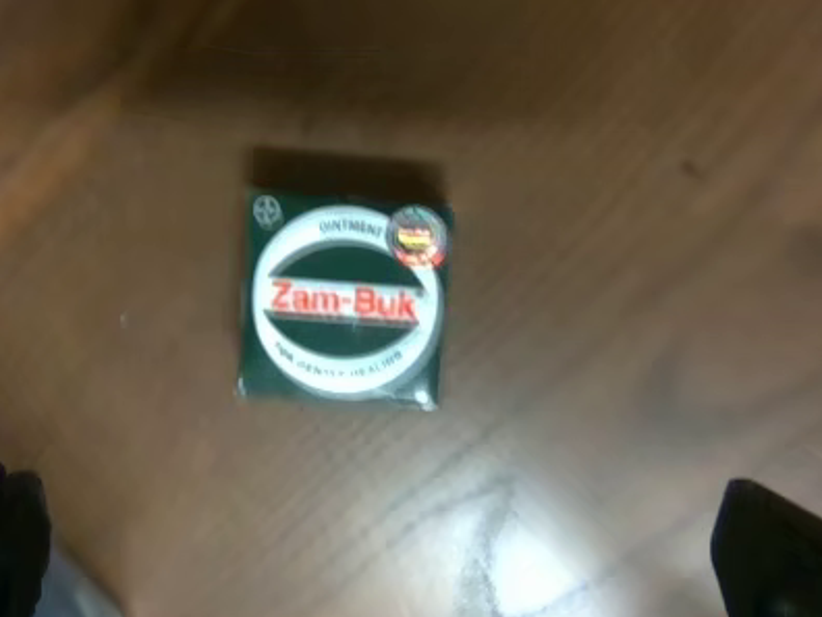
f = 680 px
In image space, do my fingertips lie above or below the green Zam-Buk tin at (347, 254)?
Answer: The fingertips appear below the green Zam-Buk tin at (347, 254) in the photo.
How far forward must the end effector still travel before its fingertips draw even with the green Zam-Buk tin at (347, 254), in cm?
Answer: The fingertips would draw even with the green Zam-Buk tin at (347, 254) after a forward move of 11.4 cm.
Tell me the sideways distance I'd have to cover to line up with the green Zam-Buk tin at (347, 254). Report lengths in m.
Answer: The lateral shift required before the jaws line up with the green Zam-Buk tin at (347, 254) is 0.010 m to the left.
